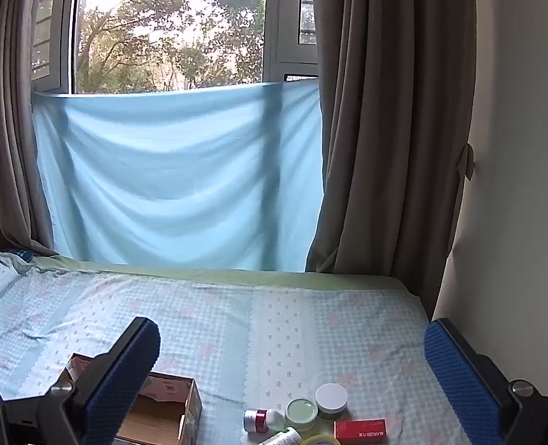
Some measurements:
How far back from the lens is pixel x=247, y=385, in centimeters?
60.9 centimeters
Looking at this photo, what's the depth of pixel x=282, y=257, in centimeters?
121.6 centimeters
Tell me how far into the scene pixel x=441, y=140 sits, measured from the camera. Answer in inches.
30.6 inches
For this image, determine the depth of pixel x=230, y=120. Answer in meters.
1.007 meters
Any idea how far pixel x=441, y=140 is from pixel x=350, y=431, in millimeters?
777 millimeters
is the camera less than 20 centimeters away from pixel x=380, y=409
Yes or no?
No
